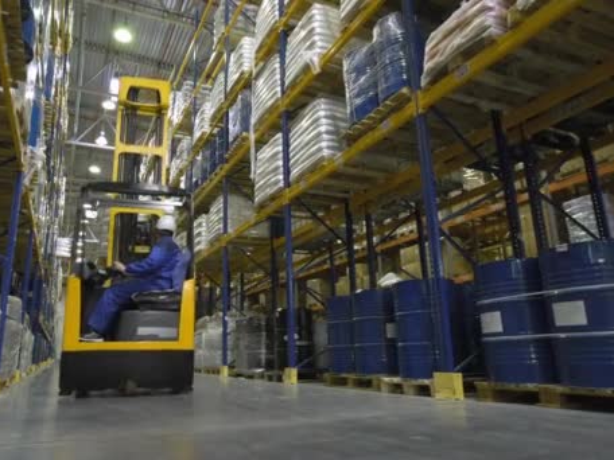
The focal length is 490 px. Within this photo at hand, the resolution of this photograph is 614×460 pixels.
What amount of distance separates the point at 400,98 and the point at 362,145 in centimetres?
68

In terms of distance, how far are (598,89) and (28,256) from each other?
7.24 meters

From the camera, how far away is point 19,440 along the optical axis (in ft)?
7.21

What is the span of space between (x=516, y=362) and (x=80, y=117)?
1932cm

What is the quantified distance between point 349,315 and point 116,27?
12.5 meters

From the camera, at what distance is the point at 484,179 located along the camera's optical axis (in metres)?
8.15

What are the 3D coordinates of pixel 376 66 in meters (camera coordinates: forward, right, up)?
(5.08, 0.70, 1.68)

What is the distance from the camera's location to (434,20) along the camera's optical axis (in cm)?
571

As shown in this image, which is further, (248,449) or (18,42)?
(18,42)

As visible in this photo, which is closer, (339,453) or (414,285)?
(339,453)

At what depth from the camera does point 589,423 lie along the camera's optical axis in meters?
2.60

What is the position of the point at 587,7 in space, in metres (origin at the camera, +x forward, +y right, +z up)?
(3.67, 2.01, 1.60)

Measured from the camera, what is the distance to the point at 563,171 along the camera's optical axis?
714cm

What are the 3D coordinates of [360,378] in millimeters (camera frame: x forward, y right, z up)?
(5496, 584, -1658)

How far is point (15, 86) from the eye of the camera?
408 centimetres

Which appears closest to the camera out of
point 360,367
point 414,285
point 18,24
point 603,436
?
point 603,436

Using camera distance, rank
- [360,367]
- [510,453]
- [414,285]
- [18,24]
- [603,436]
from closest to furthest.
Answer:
[510,453]
[603,436]
[18,24]
[414,285]
[360,367]

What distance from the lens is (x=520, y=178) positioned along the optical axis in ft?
22.6

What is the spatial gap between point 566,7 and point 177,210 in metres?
3.93

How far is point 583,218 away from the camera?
19.2ft

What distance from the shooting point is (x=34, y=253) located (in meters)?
8.51

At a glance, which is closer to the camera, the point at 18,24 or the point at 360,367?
the point at 18,24

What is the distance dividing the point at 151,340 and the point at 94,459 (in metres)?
2.93
